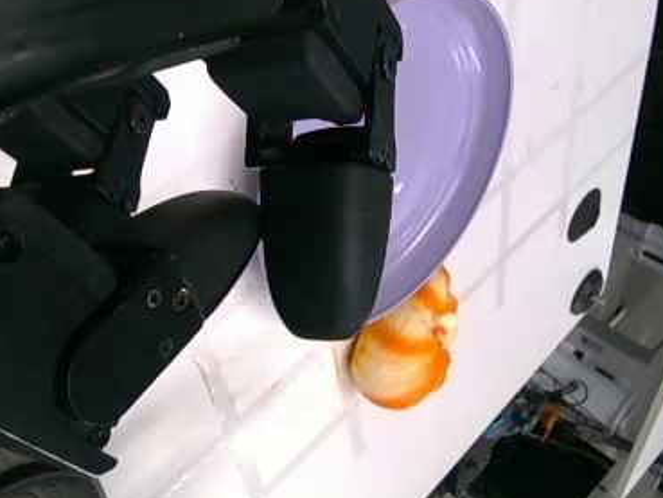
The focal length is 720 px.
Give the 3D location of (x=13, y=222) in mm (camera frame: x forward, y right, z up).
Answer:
(87, -40, 3)

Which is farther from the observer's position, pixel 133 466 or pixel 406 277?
pixel 406 277

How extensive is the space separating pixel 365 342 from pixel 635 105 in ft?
1.239

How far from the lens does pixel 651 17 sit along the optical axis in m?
0.606

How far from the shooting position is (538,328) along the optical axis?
0.767 m

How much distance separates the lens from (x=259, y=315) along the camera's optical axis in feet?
1.318

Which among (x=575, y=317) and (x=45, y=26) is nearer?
(x=45, y=26)

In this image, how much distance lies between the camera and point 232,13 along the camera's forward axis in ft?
0.270

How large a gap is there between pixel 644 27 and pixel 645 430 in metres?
0.921

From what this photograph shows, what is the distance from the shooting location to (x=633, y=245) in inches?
43.28

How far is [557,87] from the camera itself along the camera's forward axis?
1.771 feet

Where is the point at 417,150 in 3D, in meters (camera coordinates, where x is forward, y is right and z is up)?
(0.427, 0.051, 0.060)

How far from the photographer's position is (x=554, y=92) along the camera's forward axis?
542 millimetres

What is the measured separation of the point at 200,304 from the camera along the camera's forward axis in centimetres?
11.7

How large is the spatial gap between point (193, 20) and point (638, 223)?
108.7 cm

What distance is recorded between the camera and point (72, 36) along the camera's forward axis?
0.066 m

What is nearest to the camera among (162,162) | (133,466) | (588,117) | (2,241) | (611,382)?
(2,241)

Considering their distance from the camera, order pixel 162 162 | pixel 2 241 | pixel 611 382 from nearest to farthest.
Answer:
pixel 2 241 → pixel 162 162 → pixel 611 382

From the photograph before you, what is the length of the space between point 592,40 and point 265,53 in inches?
19.32

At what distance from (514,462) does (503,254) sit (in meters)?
2.193

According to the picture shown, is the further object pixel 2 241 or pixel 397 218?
pixel 397 218

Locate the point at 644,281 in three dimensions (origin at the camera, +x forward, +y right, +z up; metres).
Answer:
(3.322, 1.420, -0.144)
